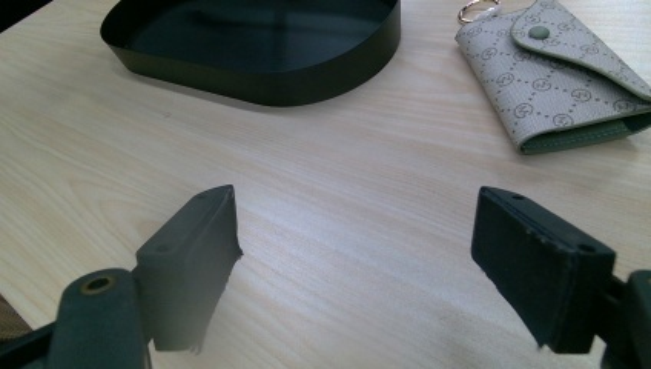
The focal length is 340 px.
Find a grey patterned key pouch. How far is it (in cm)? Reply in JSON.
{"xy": [570, 97], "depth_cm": 16.5}
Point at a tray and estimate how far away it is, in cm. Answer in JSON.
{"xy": [277, 53], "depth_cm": 27.5}
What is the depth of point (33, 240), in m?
0.212
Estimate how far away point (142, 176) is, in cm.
22.5
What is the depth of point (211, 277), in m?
0.077
